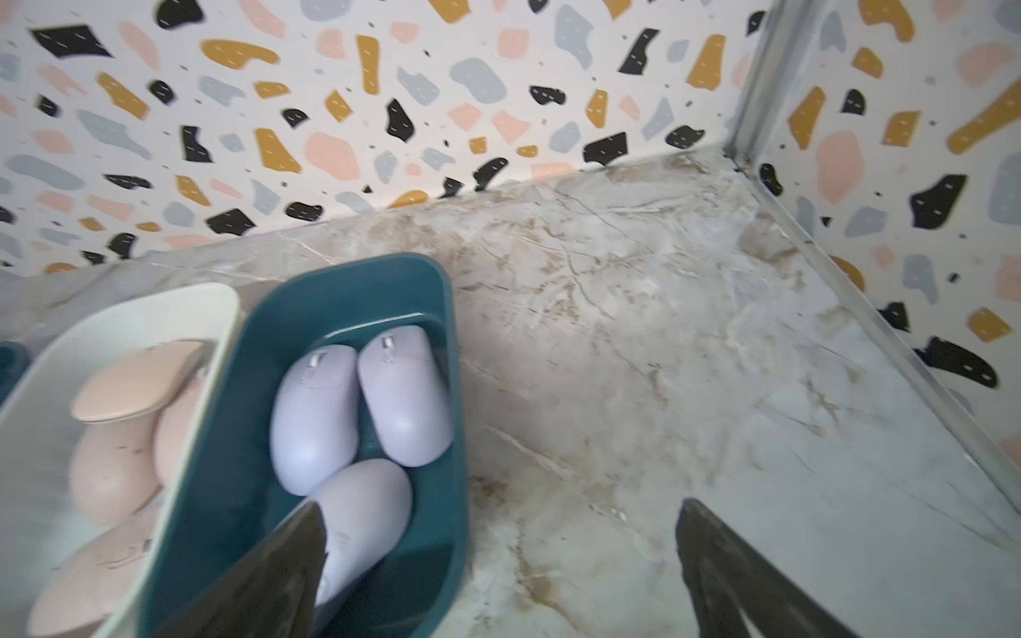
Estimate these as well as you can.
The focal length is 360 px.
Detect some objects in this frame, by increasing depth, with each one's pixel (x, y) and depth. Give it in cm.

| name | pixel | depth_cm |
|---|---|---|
| teal plastic bin | [232, 497] | 22.4 |
| pink computer mouse | [314, 435] | 24.7 |
| pink computer mouse | [404, 390] | 25.1 |

